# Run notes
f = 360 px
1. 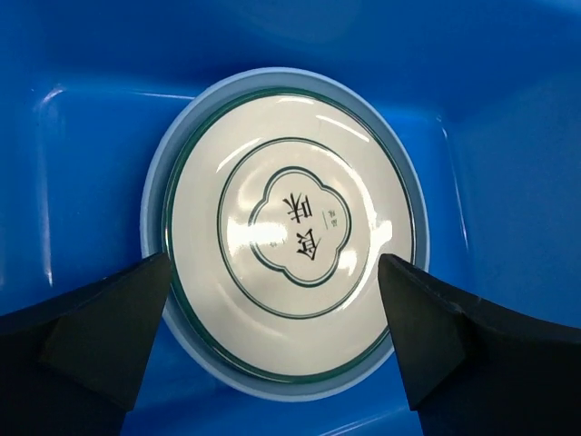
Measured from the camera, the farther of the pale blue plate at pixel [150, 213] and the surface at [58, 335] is the pale blue plate at pixel [150, 213].
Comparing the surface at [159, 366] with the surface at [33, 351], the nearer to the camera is the surface at [33, 351].
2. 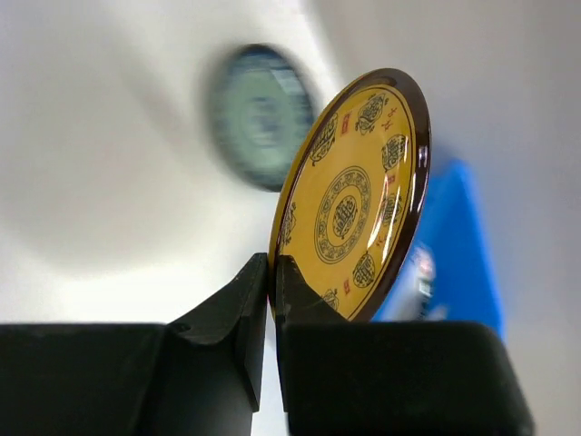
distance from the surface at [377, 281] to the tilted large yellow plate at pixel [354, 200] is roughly 5.5 cm
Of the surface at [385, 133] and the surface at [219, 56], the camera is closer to the surface at [385, 133].
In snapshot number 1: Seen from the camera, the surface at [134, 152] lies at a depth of 20.8 cm.
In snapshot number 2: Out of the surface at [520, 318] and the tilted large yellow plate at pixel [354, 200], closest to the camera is the tilted large yellow plate at pixel [354, 200].
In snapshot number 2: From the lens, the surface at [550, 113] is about 39.0 cm away.
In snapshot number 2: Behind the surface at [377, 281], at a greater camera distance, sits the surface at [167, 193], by 9.7 cm.
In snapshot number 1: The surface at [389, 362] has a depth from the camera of 26.2 cm.
